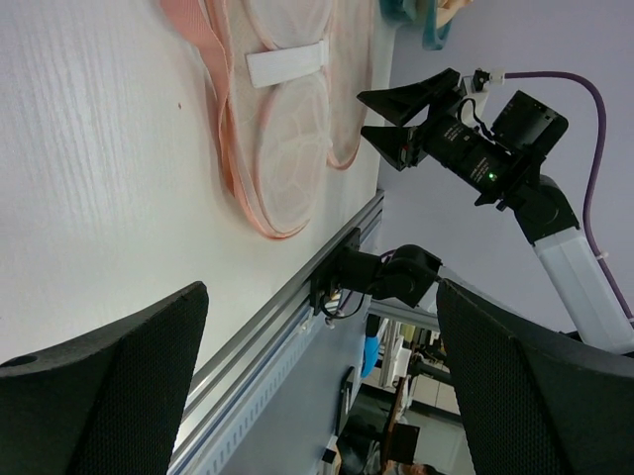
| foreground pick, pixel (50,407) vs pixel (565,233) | pixel (50,407) |
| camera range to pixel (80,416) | 7 cm |
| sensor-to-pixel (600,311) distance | 46 cm |
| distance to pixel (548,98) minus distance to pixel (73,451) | 61 cm |
